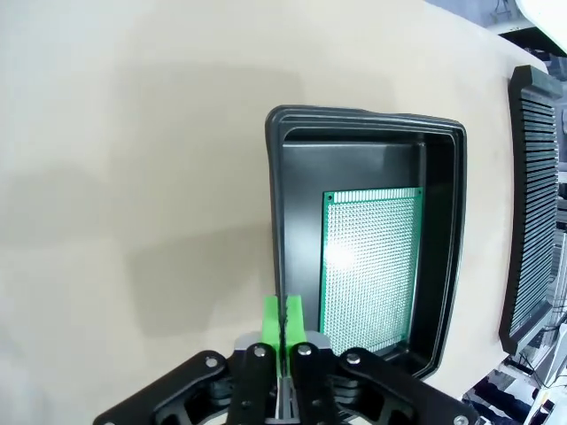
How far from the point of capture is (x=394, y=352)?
202 millimetres

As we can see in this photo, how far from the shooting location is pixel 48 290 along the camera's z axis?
182 mm

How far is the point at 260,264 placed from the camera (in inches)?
9.80

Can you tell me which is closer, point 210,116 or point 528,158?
point 210,116

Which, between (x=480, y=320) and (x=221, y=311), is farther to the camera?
(x=480, y=320)

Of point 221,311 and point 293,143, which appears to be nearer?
point 293,143

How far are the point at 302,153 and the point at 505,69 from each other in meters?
0.436

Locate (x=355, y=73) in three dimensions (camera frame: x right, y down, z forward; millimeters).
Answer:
(63, -126, 259)

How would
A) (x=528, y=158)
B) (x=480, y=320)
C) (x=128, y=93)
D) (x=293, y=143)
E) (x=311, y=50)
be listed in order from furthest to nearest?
(x=480, y=320)
(x=528, y=158)
(x=311, y=50)
(x=128, y=93)
(x=293, y=143)

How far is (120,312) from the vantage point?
0.208 meters

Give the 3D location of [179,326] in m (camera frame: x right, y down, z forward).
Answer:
(-0.081, 0.085, 0.228)

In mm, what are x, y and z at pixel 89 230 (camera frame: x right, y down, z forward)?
(-134, 10, 192)

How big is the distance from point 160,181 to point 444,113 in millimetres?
297

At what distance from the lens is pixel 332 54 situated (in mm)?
247

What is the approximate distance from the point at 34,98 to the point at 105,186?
8.6 centimetres

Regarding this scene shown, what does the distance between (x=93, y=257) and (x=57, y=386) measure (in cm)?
12.5

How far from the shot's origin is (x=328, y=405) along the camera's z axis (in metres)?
0.080

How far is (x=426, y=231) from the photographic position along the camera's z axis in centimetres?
18.5

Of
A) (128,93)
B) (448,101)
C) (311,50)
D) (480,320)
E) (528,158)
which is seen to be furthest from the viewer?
(480,320)

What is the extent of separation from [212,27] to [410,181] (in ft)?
0.582

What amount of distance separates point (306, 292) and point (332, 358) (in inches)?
2.66

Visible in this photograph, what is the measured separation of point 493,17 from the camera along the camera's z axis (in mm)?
1686

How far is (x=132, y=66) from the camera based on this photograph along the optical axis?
7.34 inches
